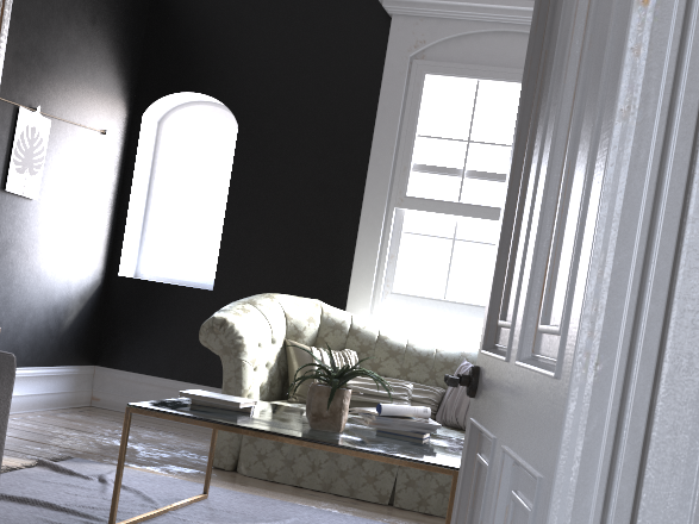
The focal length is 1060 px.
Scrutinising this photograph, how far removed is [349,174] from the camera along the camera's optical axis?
811 cm

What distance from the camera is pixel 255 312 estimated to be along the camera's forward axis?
6879 mm

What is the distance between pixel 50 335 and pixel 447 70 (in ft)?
11.6

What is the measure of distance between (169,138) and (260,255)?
4.66 feet

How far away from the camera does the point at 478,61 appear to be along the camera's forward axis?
25.8 feet

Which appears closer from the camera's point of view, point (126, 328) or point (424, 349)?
point (424, 349)

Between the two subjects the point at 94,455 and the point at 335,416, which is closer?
the point at 335,416

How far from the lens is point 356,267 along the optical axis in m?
7.90

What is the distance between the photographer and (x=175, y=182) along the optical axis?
8.83 meters

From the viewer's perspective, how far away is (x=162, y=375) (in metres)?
8.37

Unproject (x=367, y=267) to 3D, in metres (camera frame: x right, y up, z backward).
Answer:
(0.13, -0.04, -7.88)

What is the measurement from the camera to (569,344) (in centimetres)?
161

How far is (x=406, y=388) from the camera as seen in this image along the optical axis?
6.84m

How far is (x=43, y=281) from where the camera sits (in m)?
7.62

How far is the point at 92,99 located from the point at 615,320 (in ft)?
24.7

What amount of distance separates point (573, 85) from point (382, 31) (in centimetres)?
627

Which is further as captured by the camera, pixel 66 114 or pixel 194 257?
pixel 194 257

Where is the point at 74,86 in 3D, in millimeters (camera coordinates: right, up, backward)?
(-1990, 1266, -7702)

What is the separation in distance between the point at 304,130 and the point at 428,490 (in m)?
3.28

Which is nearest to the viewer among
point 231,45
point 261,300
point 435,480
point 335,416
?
point 335,416

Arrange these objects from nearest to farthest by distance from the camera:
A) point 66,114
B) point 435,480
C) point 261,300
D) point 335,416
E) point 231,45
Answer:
point 335,416, point 435,480, point 261,300, point 66,114, point 231,45

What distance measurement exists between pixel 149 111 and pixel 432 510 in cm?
427

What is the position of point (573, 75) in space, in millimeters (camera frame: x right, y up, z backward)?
(424, 351, -2036)
